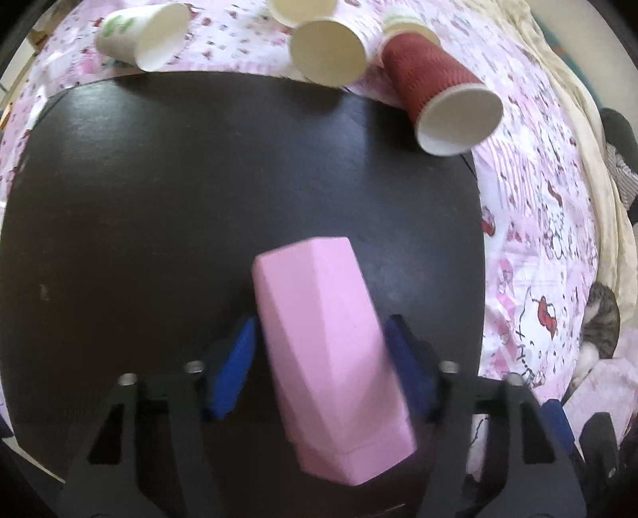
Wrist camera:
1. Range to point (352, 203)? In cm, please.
17.0
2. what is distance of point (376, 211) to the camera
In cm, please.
17.5
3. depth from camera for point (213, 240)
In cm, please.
14.2
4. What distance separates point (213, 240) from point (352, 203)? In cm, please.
9.7
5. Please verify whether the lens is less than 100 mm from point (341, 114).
No.
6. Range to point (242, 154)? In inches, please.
6.0
